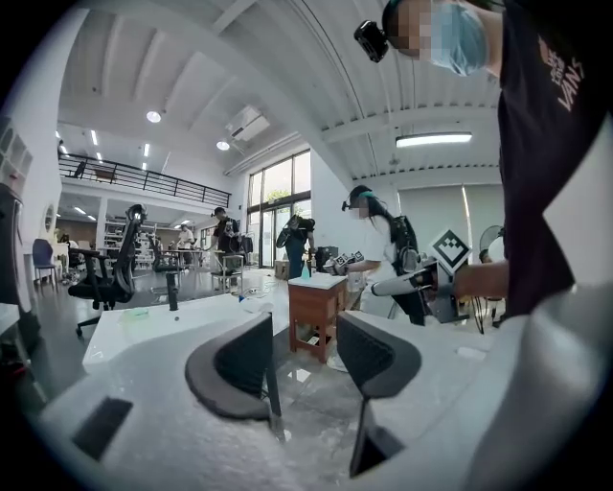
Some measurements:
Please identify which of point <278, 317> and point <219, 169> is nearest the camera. Point <278, 317>.
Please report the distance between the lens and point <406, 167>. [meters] 2.80 m.
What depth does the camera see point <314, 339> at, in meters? 1.36 m.
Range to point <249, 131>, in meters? 4.42 m.
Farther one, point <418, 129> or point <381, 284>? Point <418, 129>.
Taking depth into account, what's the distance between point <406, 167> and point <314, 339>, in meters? 3.88 m.
